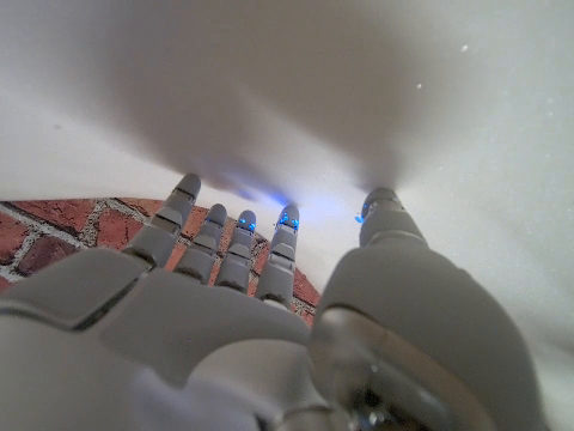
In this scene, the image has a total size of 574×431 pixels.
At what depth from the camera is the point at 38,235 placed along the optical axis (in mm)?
329

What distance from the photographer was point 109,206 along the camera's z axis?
0.369m

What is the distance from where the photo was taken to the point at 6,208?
31.3cm

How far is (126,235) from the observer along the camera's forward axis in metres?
0.377

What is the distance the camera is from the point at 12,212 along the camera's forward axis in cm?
31.6

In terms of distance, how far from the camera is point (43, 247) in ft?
1.085
